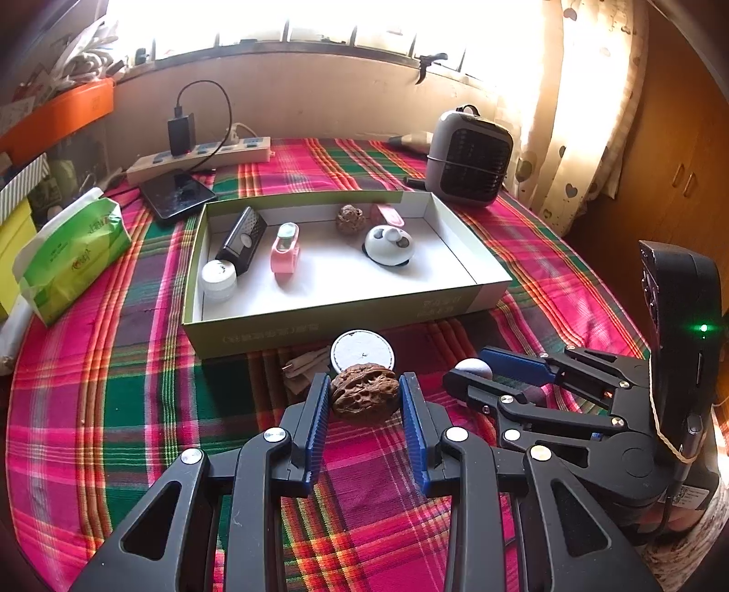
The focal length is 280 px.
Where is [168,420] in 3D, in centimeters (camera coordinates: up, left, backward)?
(-6.6, 11.7, -12.8)

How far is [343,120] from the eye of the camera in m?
0.52

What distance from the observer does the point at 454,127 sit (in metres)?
0.28

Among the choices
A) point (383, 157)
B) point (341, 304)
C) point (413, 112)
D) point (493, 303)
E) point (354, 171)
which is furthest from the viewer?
point (413, 112)

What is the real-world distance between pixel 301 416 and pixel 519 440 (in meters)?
0.09

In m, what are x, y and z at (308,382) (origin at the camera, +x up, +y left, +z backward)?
(-0.042, 0.032, -0.158)

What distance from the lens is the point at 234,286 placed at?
19.3cm

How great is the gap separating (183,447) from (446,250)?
0.28 metres

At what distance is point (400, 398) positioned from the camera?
0.359 feet

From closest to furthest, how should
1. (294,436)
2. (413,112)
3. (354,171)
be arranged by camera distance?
(294,436) → (354,171) → (413,112)

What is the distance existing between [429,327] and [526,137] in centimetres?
49.5

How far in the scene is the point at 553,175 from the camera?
2.253 feet

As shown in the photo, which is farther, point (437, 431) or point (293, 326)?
point (293, 326)

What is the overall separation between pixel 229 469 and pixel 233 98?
0.61 metres

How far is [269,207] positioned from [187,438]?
0.685 feet

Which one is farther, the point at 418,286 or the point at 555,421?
the point at 418,286

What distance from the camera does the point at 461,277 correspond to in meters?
0.25

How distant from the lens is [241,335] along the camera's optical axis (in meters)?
0.15

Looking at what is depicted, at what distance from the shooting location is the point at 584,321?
0.824ft

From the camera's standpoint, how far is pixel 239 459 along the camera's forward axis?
65 millimetres

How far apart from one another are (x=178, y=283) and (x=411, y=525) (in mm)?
239

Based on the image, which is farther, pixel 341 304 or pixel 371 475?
pixel 341 304

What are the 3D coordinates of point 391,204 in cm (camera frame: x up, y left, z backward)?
(11.5, -3.0, -28.9)
